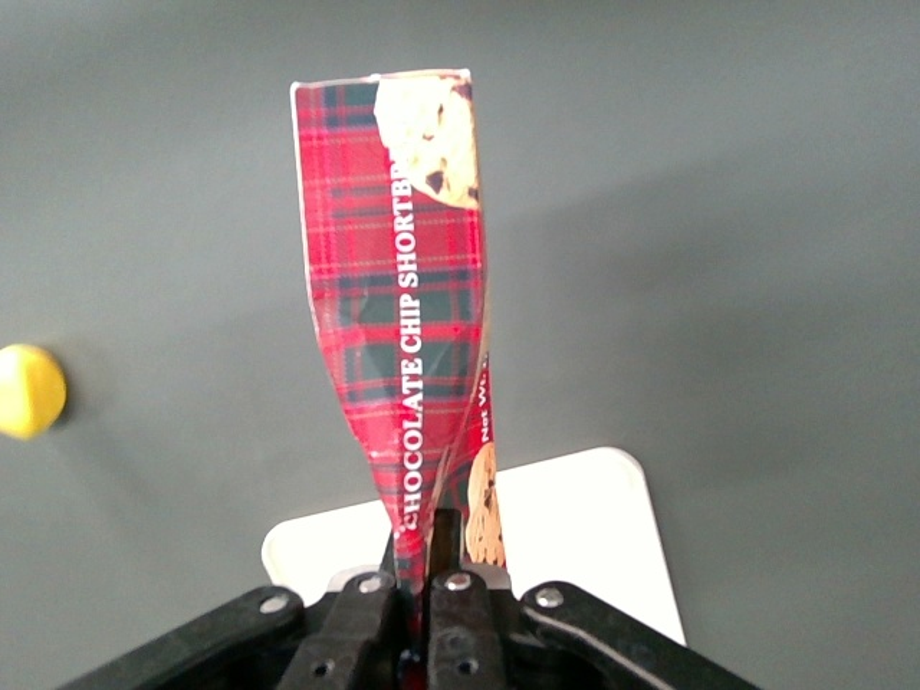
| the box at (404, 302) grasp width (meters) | 0.039 |
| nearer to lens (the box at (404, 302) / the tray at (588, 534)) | box |
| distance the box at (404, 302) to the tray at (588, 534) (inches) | 17.6 |
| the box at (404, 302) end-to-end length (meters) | 0.112 |
